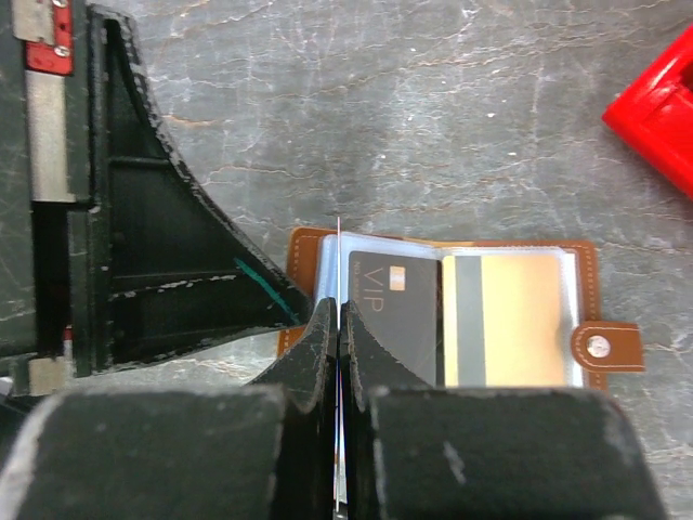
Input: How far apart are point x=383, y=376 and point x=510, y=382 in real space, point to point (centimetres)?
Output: 13.7
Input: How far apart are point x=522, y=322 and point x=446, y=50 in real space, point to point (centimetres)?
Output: 16.3
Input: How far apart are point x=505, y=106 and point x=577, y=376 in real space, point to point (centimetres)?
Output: 14.6
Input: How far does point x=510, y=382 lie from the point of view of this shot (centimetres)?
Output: 19.6
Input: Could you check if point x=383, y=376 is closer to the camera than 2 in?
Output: no
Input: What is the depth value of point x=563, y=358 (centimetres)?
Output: 19.6
